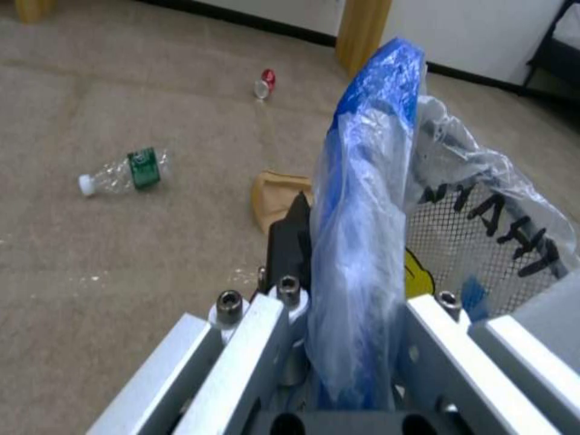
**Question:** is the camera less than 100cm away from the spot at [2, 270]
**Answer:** Yes

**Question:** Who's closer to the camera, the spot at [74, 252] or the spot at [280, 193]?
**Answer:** The spot at [74, 252]

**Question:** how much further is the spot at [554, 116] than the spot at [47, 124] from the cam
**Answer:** 142.8cm

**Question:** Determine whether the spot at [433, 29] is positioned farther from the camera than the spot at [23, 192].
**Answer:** Yes

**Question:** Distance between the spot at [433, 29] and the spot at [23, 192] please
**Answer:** 213.2cm

